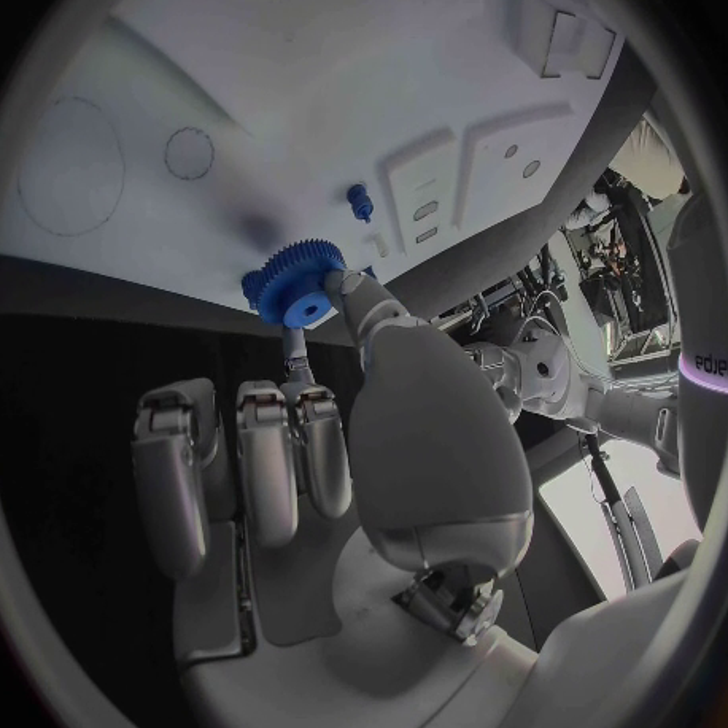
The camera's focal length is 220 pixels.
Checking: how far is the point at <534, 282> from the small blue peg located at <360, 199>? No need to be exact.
920 mm
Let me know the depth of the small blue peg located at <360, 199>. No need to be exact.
123 mm
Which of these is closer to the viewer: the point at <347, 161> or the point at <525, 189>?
The point at <347, 161>
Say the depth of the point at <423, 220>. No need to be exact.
172 mm
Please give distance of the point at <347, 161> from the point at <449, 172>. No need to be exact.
81 mm
